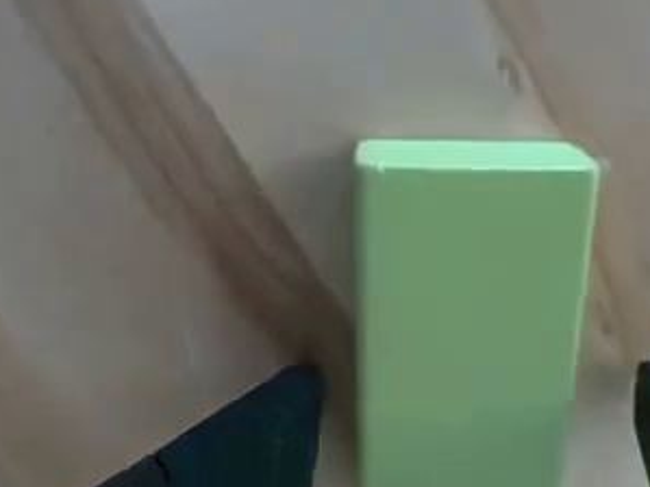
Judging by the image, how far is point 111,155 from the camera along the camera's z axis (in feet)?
0.32

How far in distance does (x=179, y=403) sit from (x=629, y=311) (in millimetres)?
70

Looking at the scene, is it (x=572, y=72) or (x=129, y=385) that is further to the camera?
(x=129, y=385)

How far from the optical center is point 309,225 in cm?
10.0

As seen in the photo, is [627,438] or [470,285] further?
[627,438]

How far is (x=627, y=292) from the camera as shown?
10.0 cm

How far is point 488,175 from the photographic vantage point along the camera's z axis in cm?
8.2

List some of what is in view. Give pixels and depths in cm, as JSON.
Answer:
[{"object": "yellow-green bar", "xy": [472, 348], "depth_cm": 9.0}]

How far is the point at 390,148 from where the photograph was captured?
90 mm

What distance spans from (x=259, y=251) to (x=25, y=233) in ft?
0.11

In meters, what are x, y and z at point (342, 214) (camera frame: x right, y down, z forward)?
(0.003, -0.004, 0.099)

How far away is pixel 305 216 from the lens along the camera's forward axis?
0.326 feet

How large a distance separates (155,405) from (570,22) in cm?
8.2

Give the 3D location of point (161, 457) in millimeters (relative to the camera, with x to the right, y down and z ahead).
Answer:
(-17, 23, 77)

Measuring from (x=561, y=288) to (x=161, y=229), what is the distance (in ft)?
0.18

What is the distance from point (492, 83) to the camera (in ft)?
0.30

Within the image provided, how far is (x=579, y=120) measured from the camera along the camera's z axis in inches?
3.61
